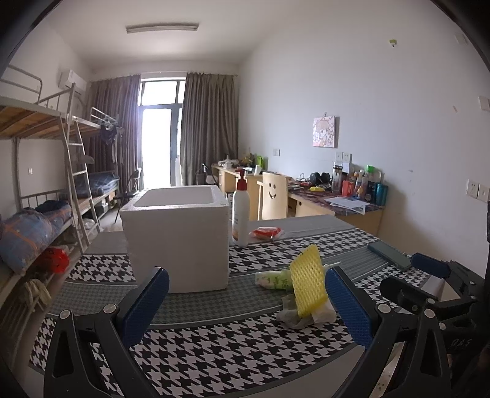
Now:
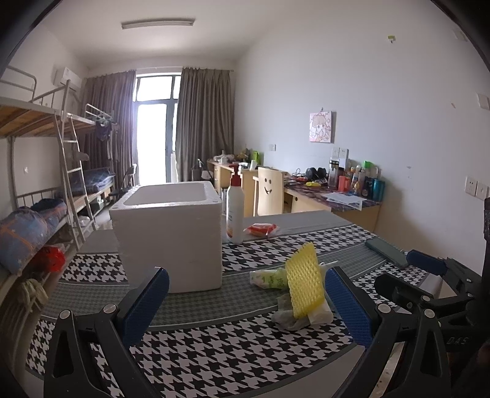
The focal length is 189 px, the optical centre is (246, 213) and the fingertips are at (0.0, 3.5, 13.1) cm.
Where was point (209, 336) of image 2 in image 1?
[215, 334]
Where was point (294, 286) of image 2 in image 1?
[298, 286]
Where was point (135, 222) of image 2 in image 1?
[144, 223]
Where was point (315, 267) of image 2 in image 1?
[318, 267]
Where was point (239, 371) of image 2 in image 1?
[245, 368]
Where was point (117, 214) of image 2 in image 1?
[127, 215]
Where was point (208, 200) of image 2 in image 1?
[215, 203]
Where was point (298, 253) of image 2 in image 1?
[302, 255]
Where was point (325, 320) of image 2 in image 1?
[328, 319]
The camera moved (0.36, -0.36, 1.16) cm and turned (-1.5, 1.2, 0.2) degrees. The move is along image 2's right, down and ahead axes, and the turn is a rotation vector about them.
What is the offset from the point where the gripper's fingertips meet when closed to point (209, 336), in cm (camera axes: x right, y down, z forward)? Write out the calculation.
In image 1: (215, 334)
Lens distortion: too large to triangulate
Depth ≈ 21.0 cm
Right of the camera ≈ -5.0 cm
Down from the camera ≈ 16.4 cm
From the fingertips = (right, down, depth) - fingertips = (-5.0, 16.4, 21.0) - (0.0, 3.5, 13.1) = (-5.0, 12.9, 7.9) cm
Would closing now pinch that exact spot? no
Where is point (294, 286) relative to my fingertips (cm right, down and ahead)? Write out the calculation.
In image 1: (298, 286)
Lens distortion: small
Without the rotation = (298, 286) rotated by (1.5, -1.2, -0.2) degrees = (294, 280)
Parallax in y = 280 - 286 = -6 px, too small to triangulate
Depth ≈ 25.6 cm
Right of the camera ≈ 7.1 cm
Down from the camera ≈ 10.8 cm
From the fingertips = (right, down, depth) - fingertips = (7.1, 10.8, 25.6) - (0.0, 3.5, 13.1) = (7.1, 7.3, 12.5) cm
Would closing now pinch that exact spot? no
